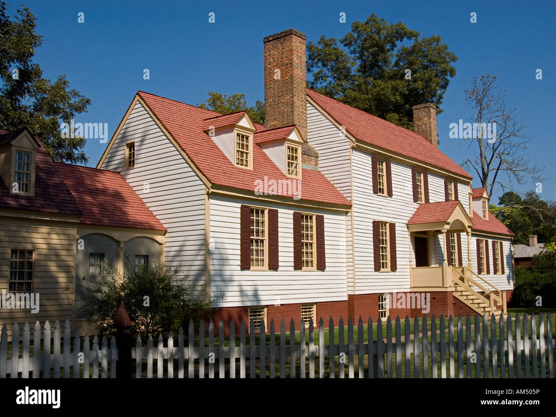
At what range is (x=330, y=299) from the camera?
22345mm

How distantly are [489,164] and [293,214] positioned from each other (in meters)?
33.4

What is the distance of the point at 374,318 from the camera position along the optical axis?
24.0 metres

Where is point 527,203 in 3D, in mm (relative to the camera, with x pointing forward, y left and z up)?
(79326, -34759, 758)

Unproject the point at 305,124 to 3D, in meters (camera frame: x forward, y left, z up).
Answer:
(24.63, -1.19, 3.63)

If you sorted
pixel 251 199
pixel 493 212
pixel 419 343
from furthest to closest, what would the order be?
pixel 493 212
pixel 251 199
pixel 419 343

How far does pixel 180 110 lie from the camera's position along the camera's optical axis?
2153cm

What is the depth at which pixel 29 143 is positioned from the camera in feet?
53.2

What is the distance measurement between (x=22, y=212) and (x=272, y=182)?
8628 mm

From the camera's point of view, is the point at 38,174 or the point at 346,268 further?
the point at 346,268

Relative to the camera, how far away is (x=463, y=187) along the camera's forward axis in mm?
34379

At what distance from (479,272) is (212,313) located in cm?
2296

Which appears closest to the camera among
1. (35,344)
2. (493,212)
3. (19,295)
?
(35,344)

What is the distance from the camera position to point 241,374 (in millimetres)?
6953

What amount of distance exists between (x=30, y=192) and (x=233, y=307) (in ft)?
22.7

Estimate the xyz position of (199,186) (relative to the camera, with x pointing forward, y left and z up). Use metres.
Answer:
(18.01, 2.49, 0.71)

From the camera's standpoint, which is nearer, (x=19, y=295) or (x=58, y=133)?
(x=19, y=295)

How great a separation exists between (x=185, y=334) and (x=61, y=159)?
22466 mm

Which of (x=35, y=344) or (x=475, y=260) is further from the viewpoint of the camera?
(x=475, y=260)

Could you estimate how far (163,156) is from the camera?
769 inches

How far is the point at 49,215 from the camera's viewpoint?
15.9 metres

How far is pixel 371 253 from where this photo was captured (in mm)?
24548
